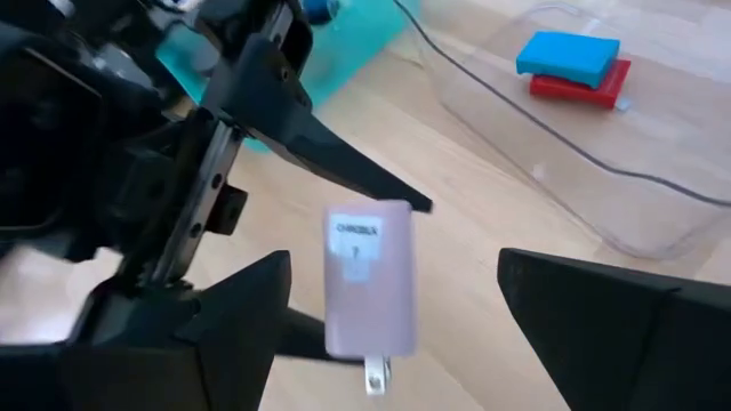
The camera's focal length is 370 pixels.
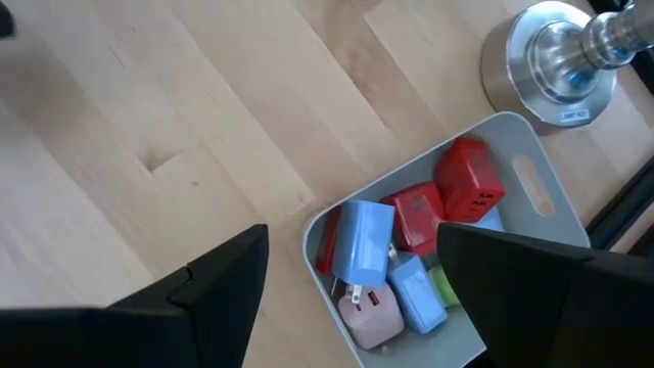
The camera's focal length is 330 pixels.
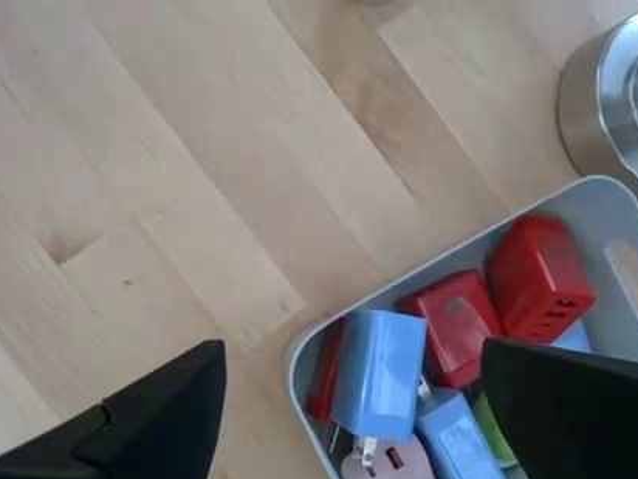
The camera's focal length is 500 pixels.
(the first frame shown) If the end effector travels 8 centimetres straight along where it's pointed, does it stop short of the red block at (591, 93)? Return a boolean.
True

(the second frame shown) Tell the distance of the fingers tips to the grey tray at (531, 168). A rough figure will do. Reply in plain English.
Straight-line range from the fingertips to the grey tray at (531, 168): 22 centimetres.

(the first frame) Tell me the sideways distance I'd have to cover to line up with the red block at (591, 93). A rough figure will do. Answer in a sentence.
Lining my fingers up with the red block at (591, 93) takes a sideways move of 16 centimetres to the right.

